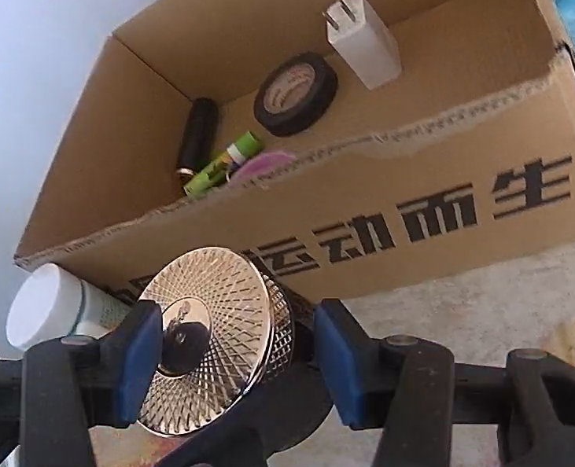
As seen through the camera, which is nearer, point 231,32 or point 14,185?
point 231,32

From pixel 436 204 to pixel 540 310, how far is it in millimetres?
71

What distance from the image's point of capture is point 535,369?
0.273 feet

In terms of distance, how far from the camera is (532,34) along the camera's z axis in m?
0.311

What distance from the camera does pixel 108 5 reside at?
127.6 centimetres

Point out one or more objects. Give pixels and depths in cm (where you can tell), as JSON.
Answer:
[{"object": "box", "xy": [383, 232], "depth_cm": 24.3}, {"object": "white charger", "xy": [363, 39], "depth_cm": 34.2}, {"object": "black tube", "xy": [198, 137], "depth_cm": 45.0}, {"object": "green tube", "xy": [226, 165]}, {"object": "black tape roll", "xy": [296, 94], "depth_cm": 41.1}, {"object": "white bottle", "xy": [45, 314], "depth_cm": 27.5}]

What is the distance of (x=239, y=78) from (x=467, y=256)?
0.266 m

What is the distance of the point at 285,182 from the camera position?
21.8 centimetres

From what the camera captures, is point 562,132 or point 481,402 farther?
point 562,132

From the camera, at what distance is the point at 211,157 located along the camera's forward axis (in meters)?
0.452

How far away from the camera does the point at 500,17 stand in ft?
1.096

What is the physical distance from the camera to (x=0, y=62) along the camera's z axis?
100.8 cm

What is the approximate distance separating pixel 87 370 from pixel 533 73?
288mm

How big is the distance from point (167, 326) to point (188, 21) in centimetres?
32.3

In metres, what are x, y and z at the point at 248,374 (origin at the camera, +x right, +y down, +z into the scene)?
(-0.009, 0.032, 0.131)

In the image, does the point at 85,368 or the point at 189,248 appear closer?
the point at 85,368

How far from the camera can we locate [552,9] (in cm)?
16.4

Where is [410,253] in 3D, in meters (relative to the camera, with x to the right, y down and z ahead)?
(0.054, 0.009, 0.257)
